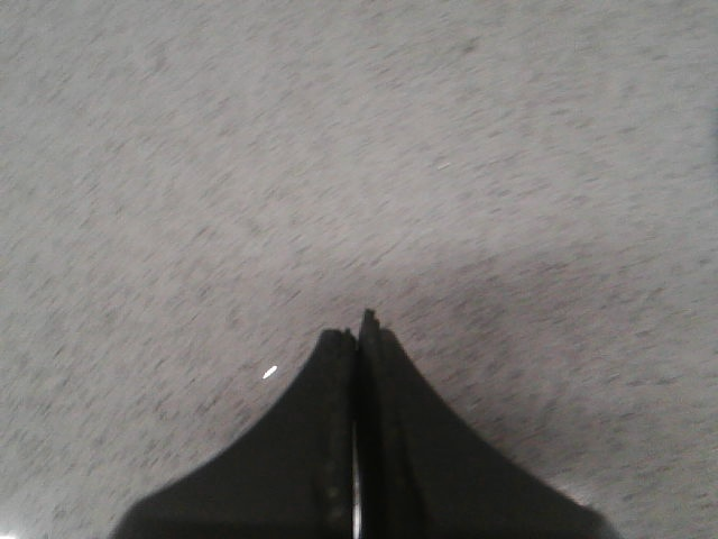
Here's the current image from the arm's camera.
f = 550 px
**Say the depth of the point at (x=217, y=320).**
10.8 inches

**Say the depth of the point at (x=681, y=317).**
9.8 inches

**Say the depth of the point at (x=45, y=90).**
13.3 inches

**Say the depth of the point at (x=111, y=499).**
10.0 inches

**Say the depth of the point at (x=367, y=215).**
11.1 inches

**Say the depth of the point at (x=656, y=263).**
10.1 inches

